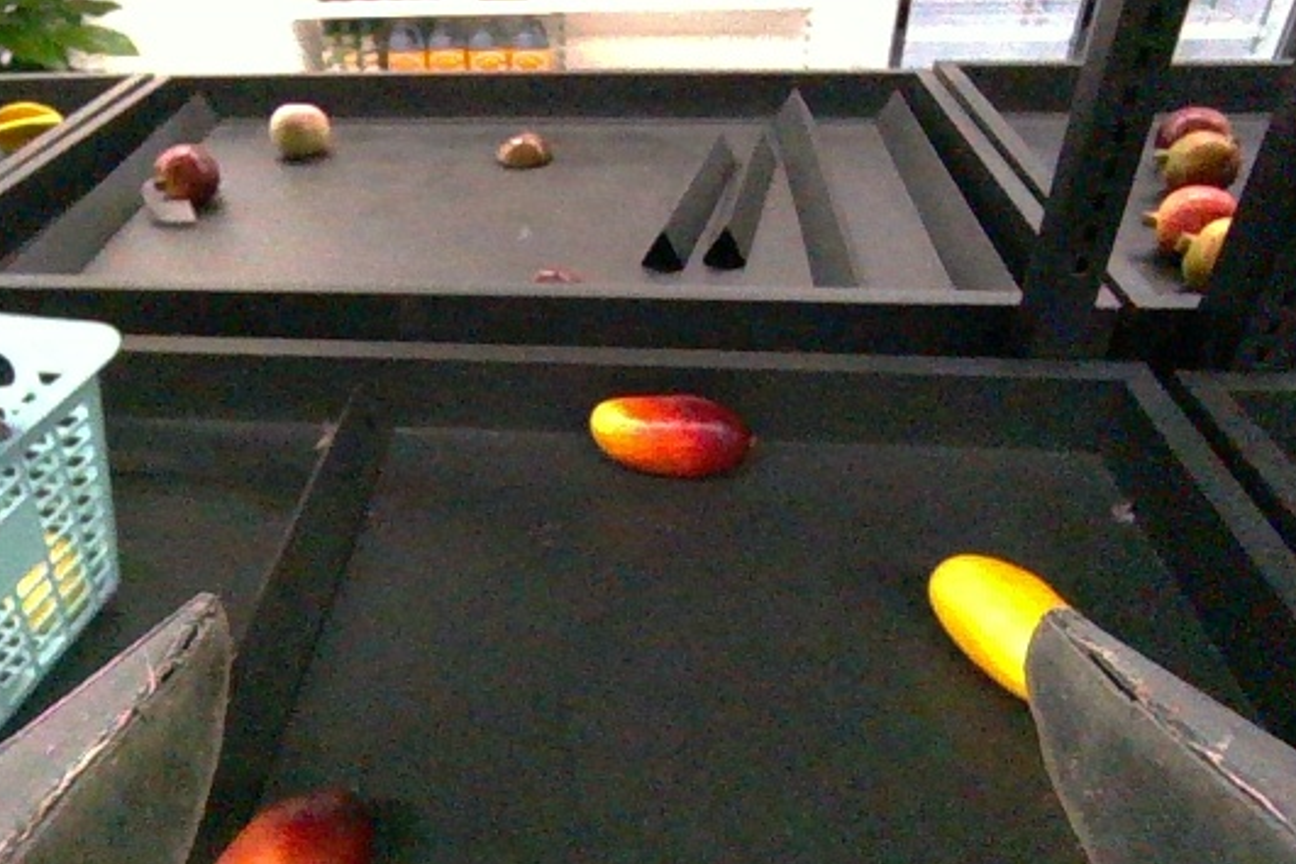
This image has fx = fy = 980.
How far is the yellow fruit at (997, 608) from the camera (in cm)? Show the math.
Actual size ~ 6.6 cm
Edge pixels: (966, 655), (1023, 570)
Apparent size = sqrt((1023 - 966)**2 + (655 - 570)**2) = 102 px
Depth = focal length * actual size / apparent size = 980 * 6.6 / 102 = 63.4 cm
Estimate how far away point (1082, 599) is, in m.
0.65
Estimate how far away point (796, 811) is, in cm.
53.3
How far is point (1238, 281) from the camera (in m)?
0.76
